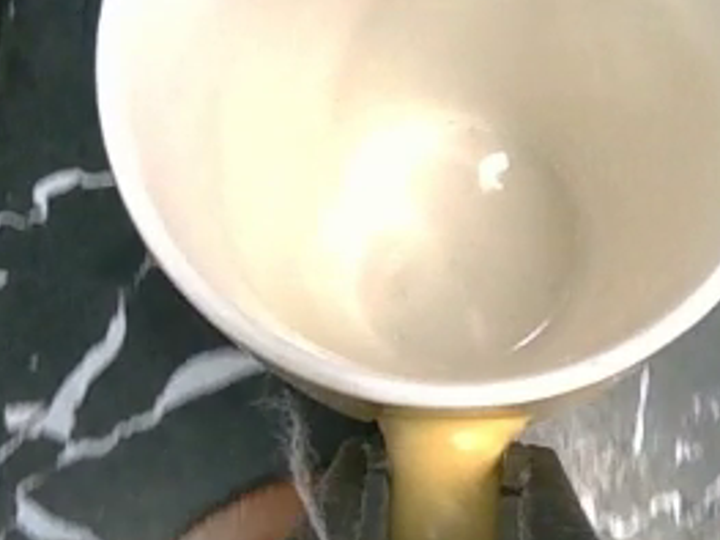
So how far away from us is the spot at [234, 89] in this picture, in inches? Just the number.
6.1

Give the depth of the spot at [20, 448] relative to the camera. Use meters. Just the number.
0.240

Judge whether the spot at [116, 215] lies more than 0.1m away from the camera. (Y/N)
Y

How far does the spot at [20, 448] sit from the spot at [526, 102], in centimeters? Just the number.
12.7

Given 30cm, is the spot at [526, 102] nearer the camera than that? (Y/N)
Y

